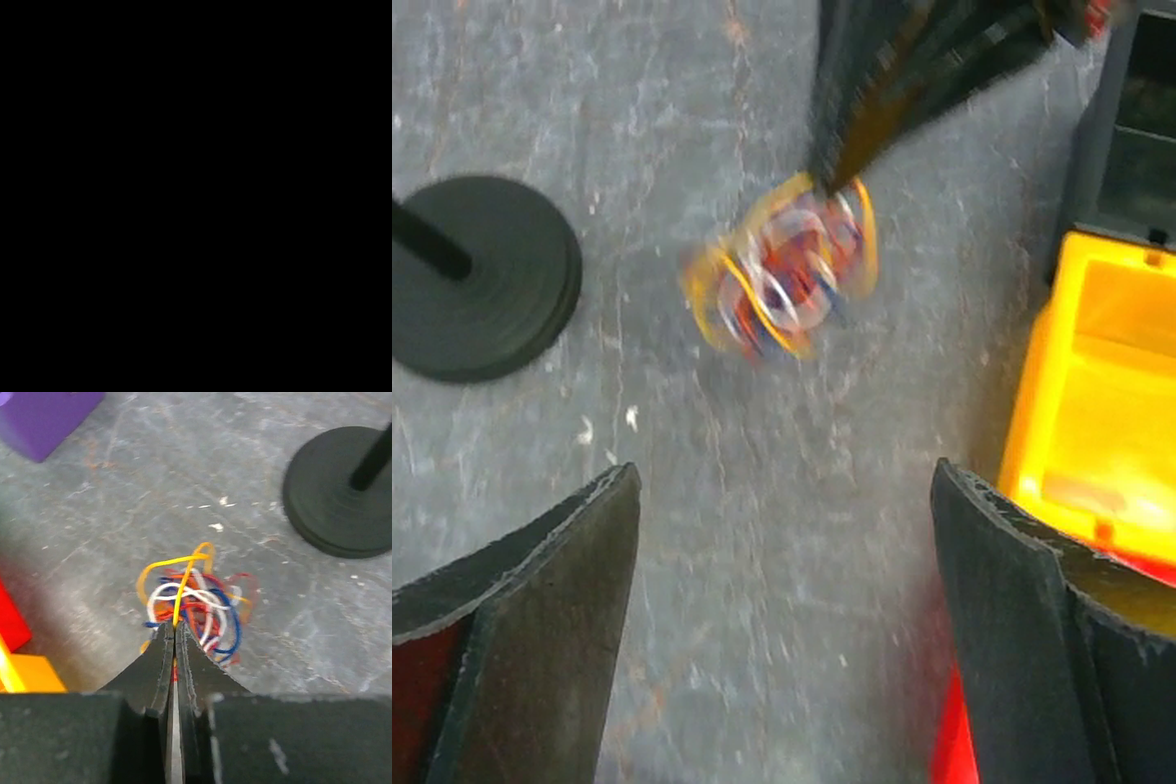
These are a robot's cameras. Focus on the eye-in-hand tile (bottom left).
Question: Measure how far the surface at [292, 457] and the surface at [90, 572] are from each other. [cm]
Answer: 20.1 cm

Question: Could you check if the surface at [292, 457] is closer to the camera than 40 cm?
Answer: yes

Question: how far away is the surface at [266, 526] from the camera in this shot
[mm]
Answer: 304 mm

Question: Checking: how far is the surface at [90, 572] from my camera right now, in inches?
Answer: 12.0 in

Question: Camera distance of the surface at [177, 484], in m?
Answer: 0.318 m

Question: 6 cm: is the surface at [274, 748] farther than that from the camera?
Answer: no

